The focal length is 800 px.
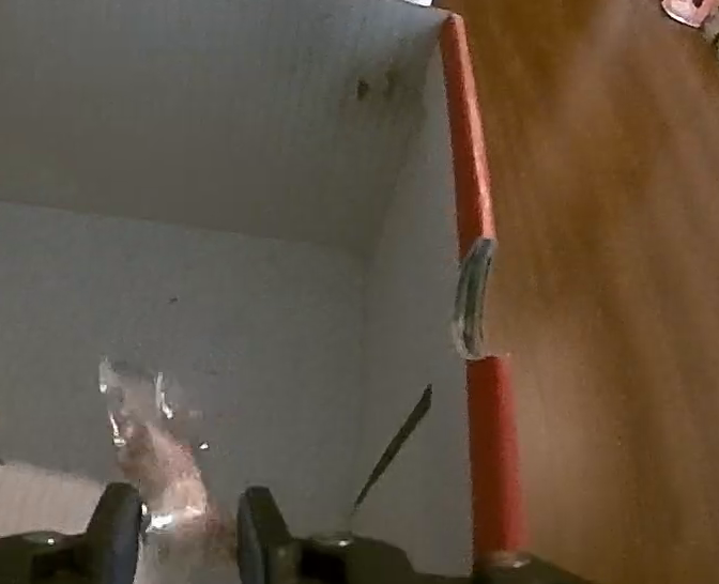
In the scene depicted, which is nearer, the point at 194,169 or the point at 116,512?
the point at 116,512

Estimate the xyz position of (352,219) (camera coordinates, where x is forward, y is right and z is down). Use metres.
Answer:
(0.287, -0.002, -0.026)

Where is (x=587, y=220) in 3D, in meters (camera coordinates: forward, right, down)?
(1.539, 0.458, -0.141)

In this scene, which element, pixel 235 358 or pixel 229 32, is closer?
pixel 229 32

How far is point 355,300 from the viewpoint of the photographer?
0.288 m

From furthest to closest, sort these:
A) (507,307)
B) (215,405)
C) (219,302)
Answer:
(507,307), (219,302), (215,405)

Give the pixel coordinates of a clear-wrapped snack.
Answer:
(163, 446)

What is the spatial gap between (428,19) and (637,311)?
1299 millimetres

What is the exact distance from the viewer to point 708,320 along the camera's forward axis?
4.777 ft

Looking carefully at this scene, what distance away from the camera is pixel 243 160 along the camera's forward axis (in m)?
0.268

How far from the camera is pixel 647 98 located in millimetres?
1873

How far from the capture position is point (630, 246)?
1.525 metres

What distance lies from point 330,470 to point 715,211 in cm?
166.3

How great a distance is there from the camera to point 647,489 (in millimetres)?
1193

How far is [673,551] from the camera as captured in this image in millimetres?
1134

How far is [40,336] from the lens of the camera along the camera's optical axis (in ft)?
0.829

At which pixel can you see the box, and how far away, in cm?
[18,40], 22.8 cm

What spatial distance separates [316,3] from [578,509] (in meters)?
1.063

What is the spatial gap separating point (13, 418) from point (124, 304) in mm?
57
